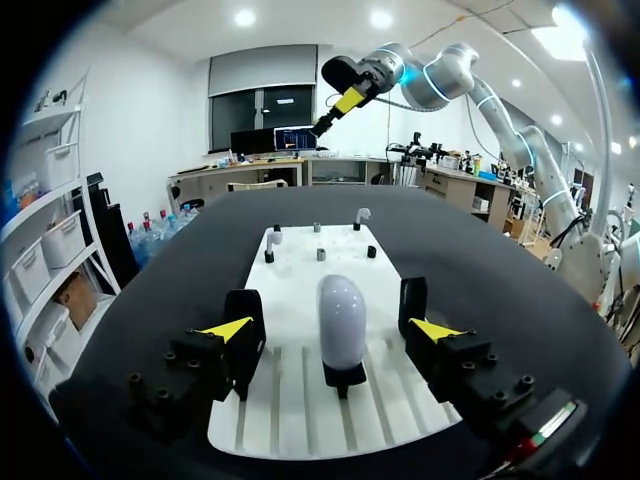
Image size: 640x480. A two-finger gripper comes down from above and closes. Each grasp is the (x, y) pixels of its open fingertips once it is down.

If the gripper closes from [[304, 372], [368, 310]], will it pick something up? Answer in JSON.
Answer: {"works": true}

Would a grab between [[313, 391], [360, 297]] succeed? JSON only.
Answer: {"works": true}

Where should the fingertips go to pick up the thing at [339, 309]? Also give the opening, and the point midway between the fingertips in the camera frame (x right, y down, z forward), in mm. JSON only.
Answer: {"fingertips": [[299, 340], [381, 338]], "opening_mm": 46, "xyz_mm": [6, 53, 107]}

